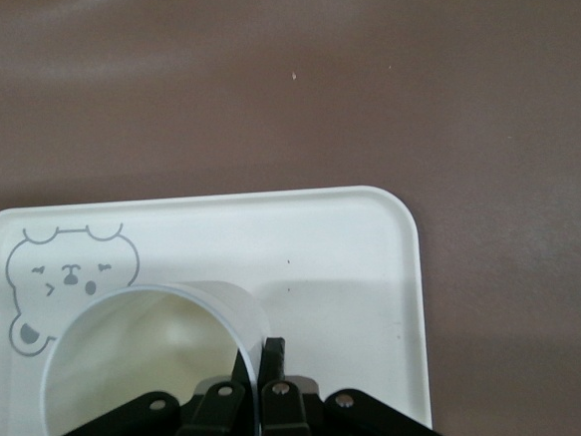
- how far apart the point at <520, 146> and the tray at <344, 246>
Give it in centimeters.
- 12.8 cm
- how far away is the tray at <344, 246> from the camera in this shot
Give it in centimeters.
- 24.6 cm
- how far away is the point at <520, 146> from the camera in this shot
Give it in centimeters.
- 24.2 cm
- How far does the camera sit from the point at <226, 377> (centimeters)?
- 13.5 cm
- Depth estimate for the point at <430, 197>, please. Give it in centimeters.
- 24.6 cm
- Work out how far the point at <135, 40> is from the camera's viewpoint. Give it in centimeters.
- 28.8 cm
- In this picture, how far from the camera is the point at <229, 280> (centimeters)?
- 25.5 cm
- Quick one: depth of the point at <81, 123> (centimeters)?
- 28.7 cm
